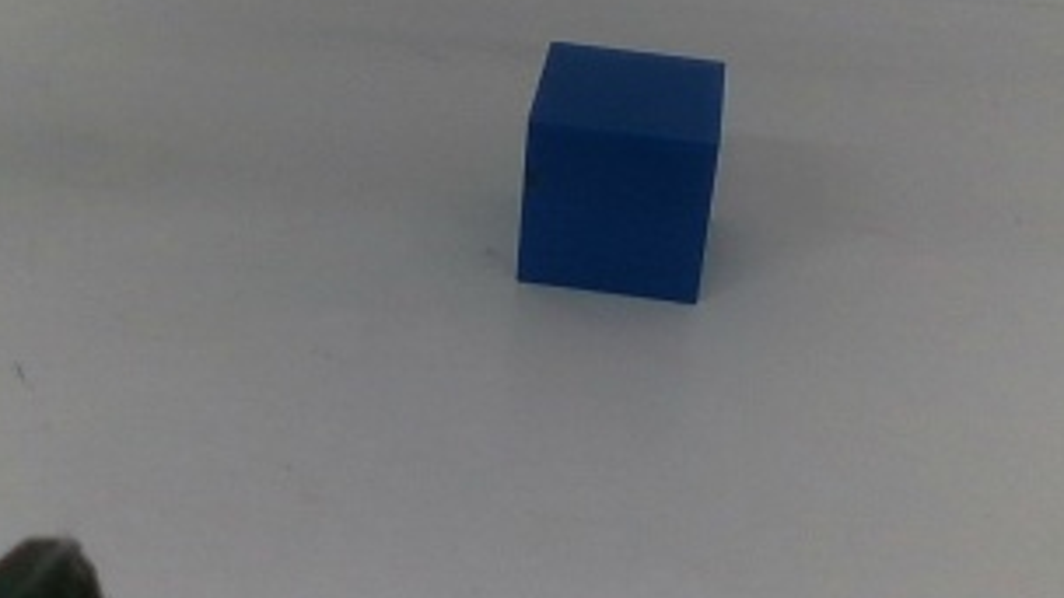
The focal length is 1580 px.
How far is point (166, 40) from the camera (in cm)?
56.3
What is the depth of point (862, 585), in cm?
34.4
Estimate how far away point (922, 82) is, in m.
0.577
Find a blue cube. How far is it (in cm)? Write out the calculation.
Position in the image: (621, 173)
Edge pixels: (604, 291), (634, 51)
Apparent size = sqrt((634 - 604)^2 + (291 - 51)^2) = 242 px
Actual size: about 7.0 cm
Depth = focal length * actual size / apparent size = 1580 * 7.0 / 242 = 45.7 cm
